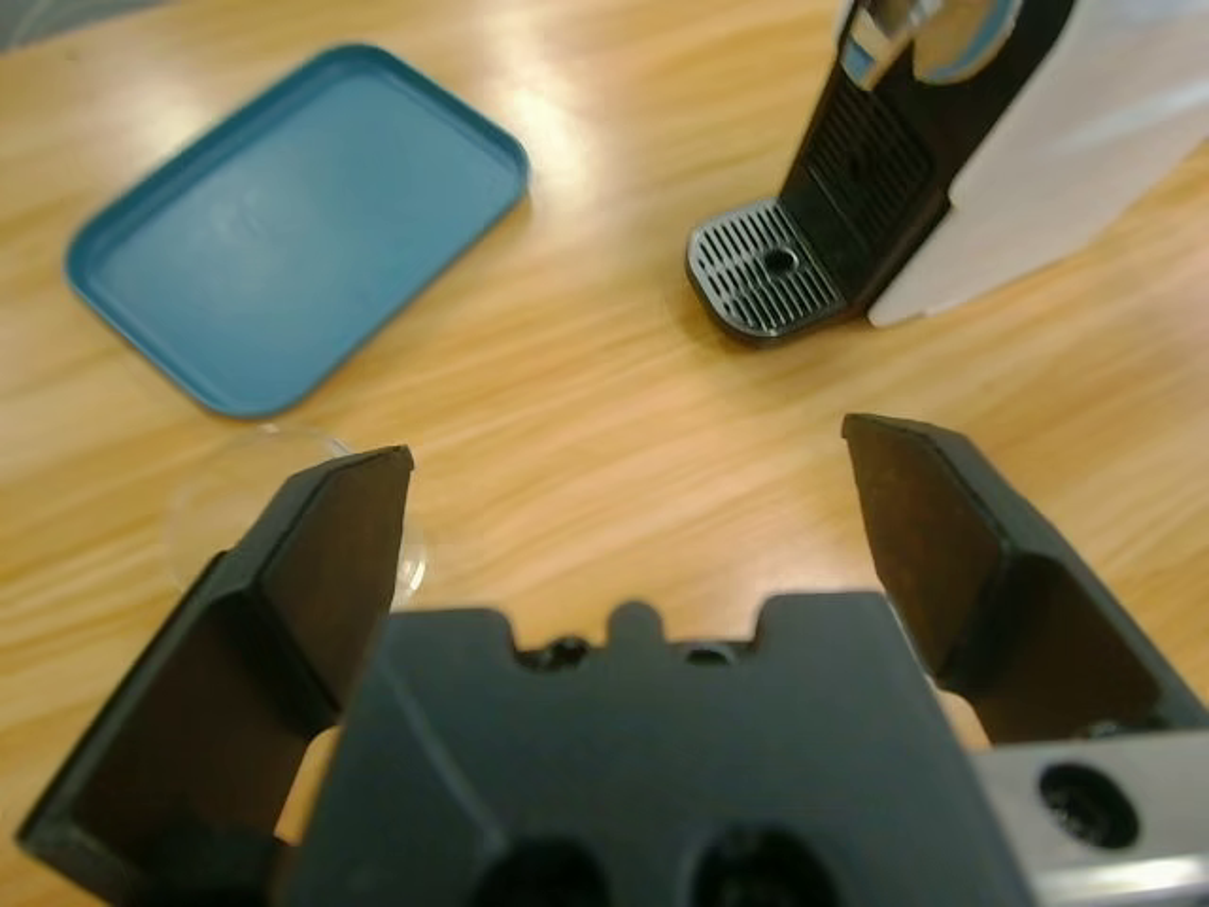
Hmm, which would you say is smaller in real life, the matt blue tray at pixel (271,246) or the drip tray at pixel (758,274)?
the drip tray

If you use the matt blue tray at pixel (271,246) as a reference, is the drip tray at pixel (758,274) on the left or the right in the photo?
right

Which way does the white coffee machine at pixel (985,133) need to move relative to the camera to reach the matt blue tray at pixel (271,246), farther or closer?
farther

Which way, left or right, should the drip tray at pixel (758,274) be dragged across the image to reach the white coffee machine at pixel (985,133)?
right

When the drip tray at pixel (758,274) is the comparison point, does the white coffee machine at pixel (985,133) sit farther from the camera or closer to it?
closer

Tell me whether the white coffee machine at pixel (985,133) needs to go down or up in the image to reach the drip tray at pixel (758,274).
down

